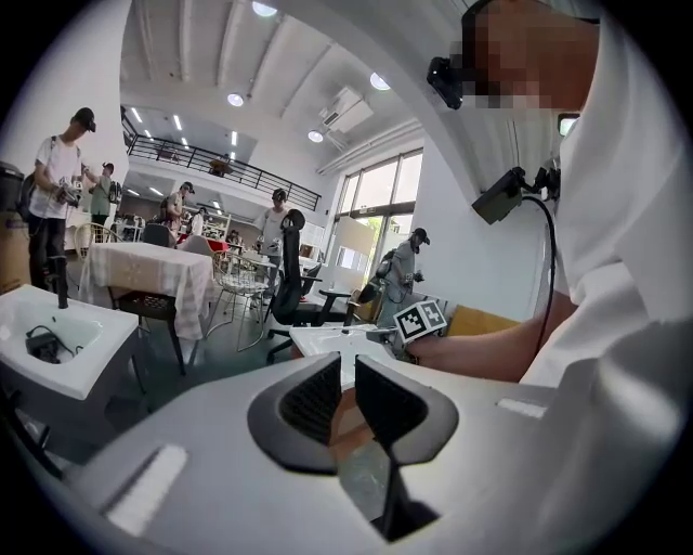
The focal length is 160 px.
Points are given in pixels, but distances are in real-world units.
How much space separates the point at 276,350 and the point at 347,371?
0.819 m

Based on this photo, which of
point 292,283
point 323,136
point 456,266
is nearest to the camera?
point 292,283

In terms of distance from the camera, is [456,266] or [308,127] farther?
[308,127]

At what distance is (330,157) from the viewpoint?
583.0cm

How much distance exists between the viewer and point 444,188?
2703mm

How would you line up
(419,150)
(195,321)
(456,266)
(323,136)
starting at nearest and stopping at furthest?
(195,321)
(456,266)
(419,150)
(323,136)

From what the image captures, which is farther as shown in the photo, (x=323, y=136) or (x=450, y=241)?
(x=323, y=136)

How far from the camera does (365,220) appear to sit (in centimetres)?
476.1

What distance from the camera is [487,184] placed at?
1855mm

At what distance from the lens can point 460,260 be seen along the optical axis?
237.4 cm

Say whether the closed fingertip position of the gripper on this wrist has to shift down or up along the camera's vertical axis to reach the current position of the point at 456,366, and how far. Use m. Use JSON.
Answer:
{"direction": "down", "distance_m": 0.124}

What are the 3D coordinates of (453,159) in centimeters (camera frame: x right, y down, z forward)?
(125.0, -133.4, 145.6)

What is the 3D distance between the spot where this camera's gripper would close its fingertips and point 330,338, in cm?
72.1

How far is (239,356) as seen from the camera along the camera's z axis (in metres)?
1.050

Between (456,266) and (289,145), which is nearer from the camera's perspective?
(456,266)

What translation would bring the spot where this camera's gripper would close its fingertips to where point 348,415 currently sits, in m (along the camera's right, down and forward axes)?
(0.004, 0.500, 0.416)

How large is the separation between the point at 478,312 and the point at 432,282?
0.909 m

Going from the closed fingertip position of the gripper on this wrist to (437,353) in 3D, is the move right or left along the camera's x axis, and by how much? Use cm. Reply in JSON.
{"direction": "right", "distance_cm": 17.6}

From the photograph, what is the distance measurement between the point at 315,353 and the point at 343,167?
21.662 feet

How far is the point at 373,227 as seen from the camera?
449.0cm

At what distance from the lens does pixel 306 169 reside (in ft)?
18.665

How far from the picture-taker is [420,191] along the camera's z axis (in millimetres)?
3114

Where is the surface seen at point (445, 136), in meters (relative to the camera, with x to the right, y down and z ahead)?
(0.997, -1.381, 1.176)

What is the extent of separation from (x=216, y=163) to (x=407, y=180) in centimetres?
591.5

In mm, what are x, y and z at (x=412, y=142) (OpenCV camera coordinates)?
(1799, -3567, 3508)

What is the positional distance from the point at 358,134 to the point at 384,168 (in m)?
1.566

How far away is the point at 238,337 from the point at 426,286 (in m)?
2.863
